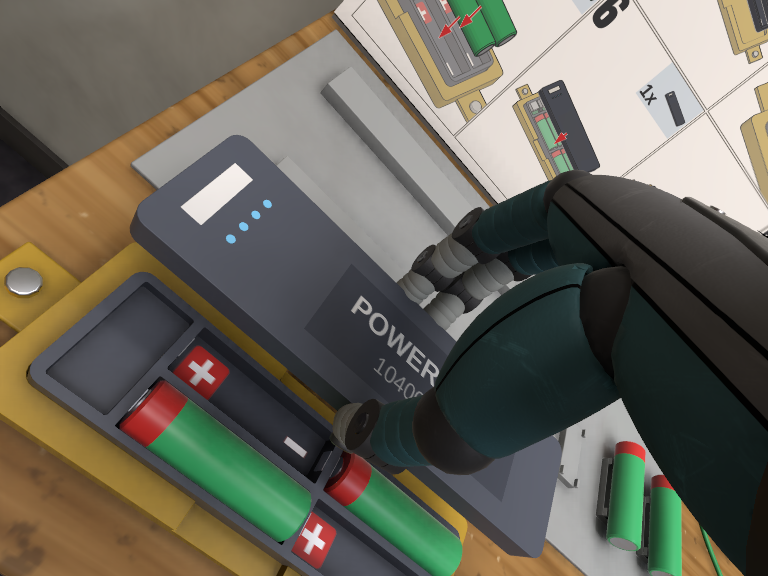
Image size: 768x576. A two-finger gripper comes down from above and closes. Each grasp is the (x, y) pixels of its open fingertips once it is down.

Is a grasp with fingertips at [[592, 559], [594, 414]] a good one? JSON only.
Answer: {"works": false, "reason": "slips"}

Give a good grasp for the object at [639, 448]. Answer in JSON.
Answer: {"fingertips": [[609, 425], [612, 569]]}

